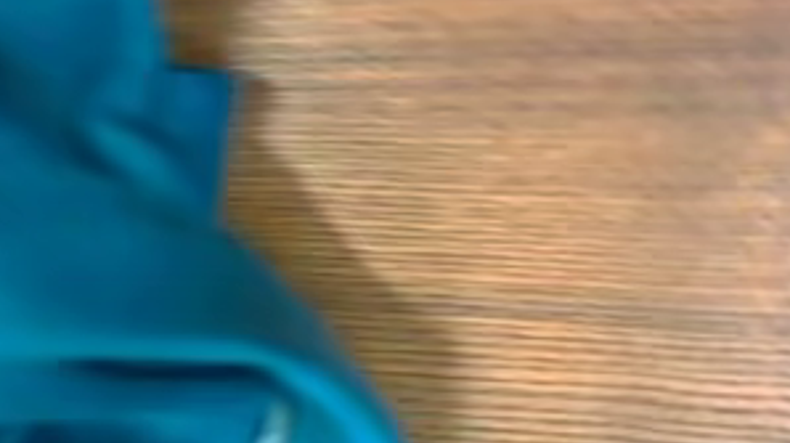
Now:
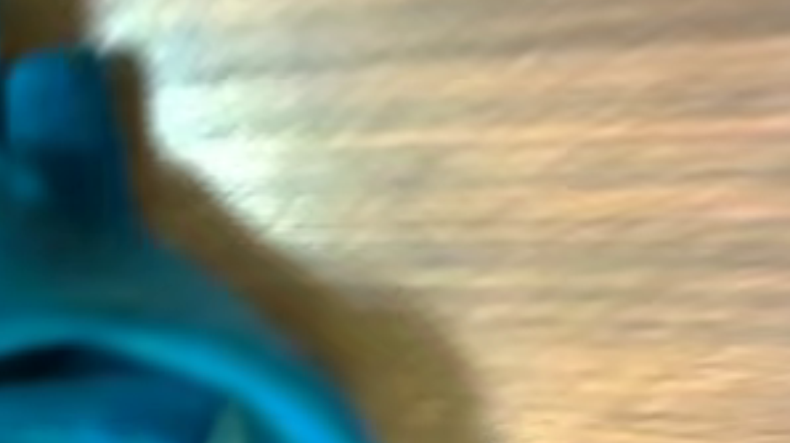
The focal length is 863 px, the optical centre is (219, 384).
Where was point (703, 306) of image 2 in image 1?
[572, 90]
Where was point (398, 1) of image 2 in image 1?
out of view
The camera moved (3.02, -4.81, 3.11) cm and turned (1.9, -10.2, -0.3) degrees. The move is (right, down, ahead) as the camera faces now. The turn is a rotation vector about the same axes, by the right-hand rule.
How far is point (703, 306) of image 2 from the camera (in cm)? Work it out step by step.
Match in image 1: (572, 90)
Lens distortion: small
Without the rotation = (572, 90) rotated by (-1.9, 10.2, 0.3) degrees = (764, 98)
Shift in y = 98 - 306 = -208 px
Pixels from centre = 98 - 384 = -286 px
Depth = (focal length * move down - pixels from centre * move ahead) / shift = (863 * (-4.81) - (-286) * 3.11) / (-208) = (-4151.03 - (-889.46)) / (-208) = -3261.57 / (-208) = 15.7 cm
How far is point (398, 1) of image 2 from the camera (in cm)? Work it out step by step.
Match in image 1: out of view, so can't triangulate
Estimated depth: about 16.9 cm
